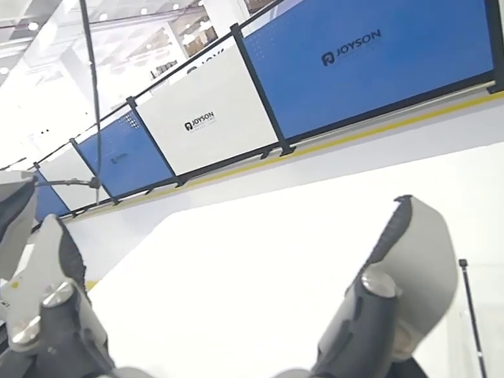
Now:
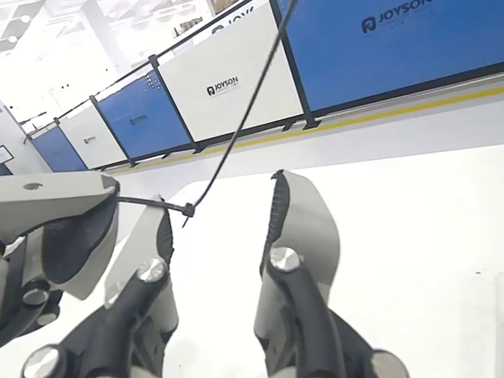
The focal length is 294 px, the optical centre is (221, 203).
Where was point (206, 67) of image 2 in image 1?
[183, 105]
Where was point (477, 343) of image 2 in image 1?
[437, 332]
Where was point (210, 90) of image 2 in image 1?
[188, 126]
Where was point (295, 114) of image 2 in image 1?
[271, 143]
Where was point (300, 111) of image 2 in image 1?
[275, 139]
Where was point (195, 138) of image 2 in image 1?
[176, 172]
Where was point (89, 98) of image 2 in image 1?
[70, 141]
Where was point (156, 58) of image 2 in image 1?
[133, 99]
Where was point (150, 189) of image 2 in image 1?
[134, 226]
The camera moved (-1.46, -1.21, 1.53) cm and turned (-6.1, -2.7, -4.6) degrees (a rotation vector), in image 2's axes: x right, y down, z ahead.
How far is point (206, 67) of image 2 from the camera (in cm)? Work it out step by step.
Same point in image 1: (183, 105)
Lens distortion: small
Without the rotation = (183, 105) rotated by (6.1, 2.7, 4.6) degrees = (205, 67)
Shift in x = 205 − 206 = -1 px, too small to triangulate
Depth by eye ≈ 264.7 cm
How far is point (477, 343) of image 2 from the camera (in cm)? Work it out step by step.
Same point in image 1: (437, 332)
Lens distortion: small
Without the rotation = (437, 332) rotated by (6.1, 2.7, 4.6) degrees = (439, 317)
Shift in x = 439 − 477 = -38 px
Pixels from centre = 439 − 221 = 218 px
Depth = (focal length × move right − pixels from centre × move ahead) / shift = (294 × (-1.46) − 218 × 1.53) / (-38) = (-429.24 − 333.54) / (-38) = -762.78 / (-38) = 20.1 cm
